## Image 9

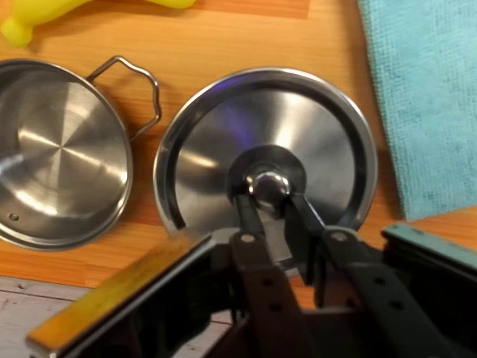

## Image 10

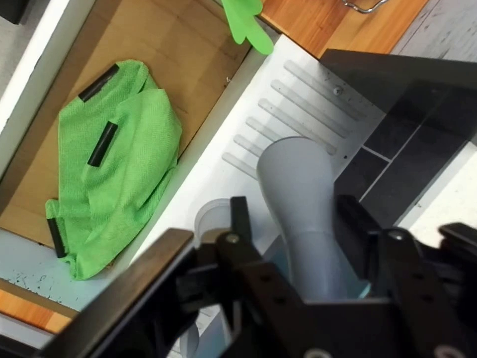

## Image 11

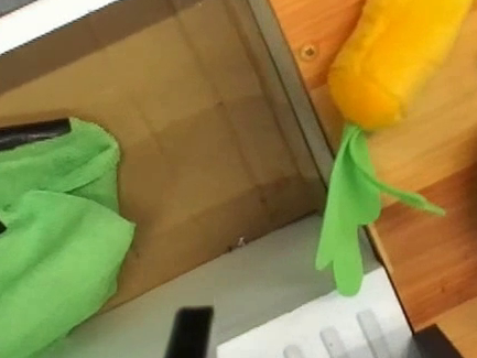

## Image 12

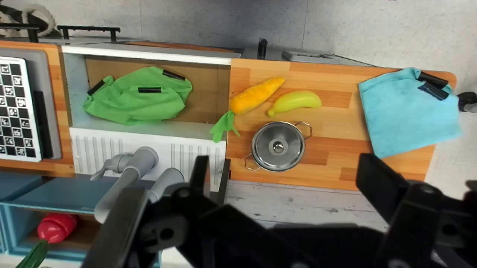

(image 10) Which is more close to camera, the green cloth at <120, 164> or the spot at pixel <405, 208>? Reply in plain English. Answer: Out of the green cloth at <120, 164> and the spot at pixel <405, 208>, closest to the camera is the spot at pixel <405, 208>.
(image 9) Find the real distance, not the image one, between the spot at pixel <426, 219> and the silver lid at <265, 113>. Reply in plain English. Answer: From the spot at pixel <426, 219> to the silver lid at <265, 113> it is 120 millimetres.
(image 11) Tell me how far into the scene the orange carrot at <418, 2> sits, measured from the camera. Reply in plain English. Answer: From the lens, the orange carrot at <418, 2> is about 301 millimetres away.
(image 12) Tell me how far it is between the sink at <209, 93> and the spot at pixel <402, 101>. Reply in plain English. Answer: The vector from the sink at <209, 93> to the spot at pixel <402, 101> has a length of 376 millimetres.
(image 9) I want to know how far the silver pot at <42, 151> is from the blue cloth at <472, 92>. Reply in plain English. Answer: Measured in 3D, the distance from the silver pot at <42, 151> to the blue cloth at <472, 92> is 222 millimetres.
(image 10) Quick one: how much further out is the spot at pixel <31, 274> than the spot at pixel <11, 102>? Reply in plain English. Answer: The distance from the camera to the spot at pixel <31, 274> exceeds that to the spot at pixel <11, 102> by 75 millimetres.
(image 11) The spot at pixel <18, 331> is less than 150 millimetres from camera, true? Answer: No
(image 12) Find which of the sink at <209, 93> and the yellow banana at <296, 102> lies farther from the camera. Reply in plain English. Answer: Seen from the camera, of the sink at <209, 93> and the yellow banana at <296, 102> the further one is the sink.
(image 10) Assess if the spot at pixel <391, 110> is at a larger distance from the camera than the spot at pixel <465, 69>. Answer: Yes
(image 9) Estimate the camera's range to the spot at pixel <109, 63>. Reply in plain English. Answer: Looking through the camera, the spot at pixel <109, 63> is about 179 millimetres away.
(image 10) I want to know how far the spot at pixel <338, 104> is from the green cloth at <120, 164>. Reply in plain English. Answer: The estimated distance from the green cloth at <120, 164> to the spot at pixel <338, 104> is 218 millimetres.
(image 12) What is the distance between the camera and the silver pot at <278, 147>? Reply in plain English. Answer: The camera is separated from the silver pot at <278, 147> by 529 millimetres.
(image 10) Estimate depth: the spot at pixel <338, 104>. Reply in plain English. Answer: The distance between the lens and the spot at pixel <338, 104> is 313 millimetres.
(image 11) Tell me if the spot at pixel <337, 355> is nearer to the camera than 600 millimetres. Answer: Yes
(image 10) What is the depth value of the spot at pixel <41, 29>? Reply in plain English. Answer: Looking through the camera, the spot at pixel <41, 29> is about 276 millimetres away.
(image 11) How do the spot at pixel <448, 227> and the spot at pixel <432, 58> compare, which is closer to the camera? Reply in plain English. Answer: Comparing the spot at pixel <448, 227> with the spot at pixel <432, 58>, the nearer to the camera is the spot at pixel <432, 58>.
